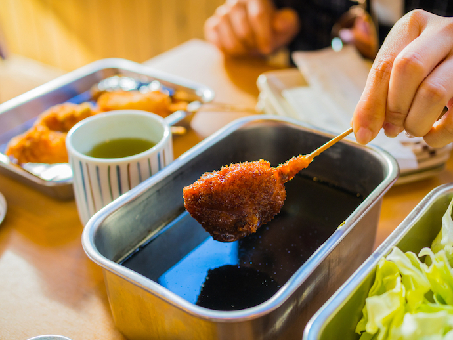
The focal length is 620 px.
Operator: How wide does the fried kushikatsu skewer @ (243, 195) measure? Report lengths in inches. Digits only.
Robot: 1.7
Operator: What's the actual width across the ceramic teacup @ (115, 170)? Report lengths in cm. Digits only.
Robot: 8.0
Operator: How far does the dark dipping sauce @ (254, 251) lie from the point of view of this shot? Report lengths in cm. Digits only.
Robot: 42.3
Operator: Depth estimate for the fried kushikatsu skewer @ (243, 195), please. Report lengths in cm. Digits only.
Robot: 39.1
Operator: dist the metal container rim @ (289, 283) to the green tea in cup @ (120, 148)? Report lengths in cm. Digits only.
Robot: 18.5
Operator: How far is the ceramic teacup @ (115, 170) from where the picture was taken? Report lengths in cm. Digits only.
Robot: 41.6
